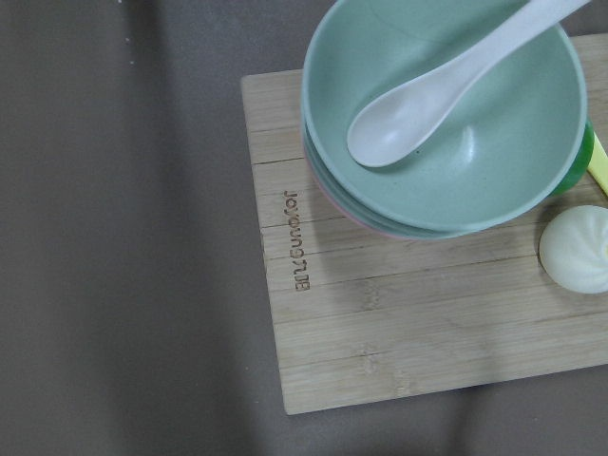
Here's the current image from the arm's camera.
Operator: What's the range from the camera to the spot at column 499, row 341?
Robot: About 31.1 centimetres.
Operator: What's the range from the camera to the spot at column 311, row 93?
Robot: About 20.8 centimetres.
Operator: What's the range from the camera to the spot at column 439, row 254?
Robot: About 31.0 centimetres.
